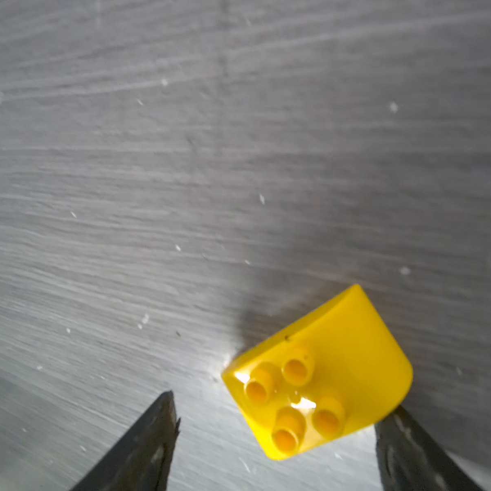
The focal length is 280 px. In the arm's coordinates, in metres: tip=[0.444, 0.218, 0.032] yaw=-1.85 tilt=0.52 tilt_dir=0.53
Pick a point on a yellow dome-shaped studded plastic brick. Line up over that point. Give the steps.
Yellow dome-shaped studded plastic brick: pixel (319, 382)
Where the gripper would land: (282, 404)
Error right in the image: about 0.015 m
Error up in the image: about 0.015 m
Image right, in the arm's axes = (cos(yaw), sin(yaw)) = (cos(-1.85), sin(-1.85)) = (-0.276, -0.961)
Image up, in the arm's axes = (-sin(yaw), cos(yaw)) = (0.961, -0.276)
Move = error right * image right + error up * image up = 0.015 * (-0.276, -0.961) + 0.015 * (0.961, -0.276) = (0.010, -0.019) m
Target = tip + move = (0.444, 0.218) + (0.010, -0.019) = (0.454, 0.199) m
Length of the move = sqrt(0.010^2 + (-0.019)^2) = 0.021 m
Lined up to begin with (within 0.02 m)? 0.021 >= 0.02, so no
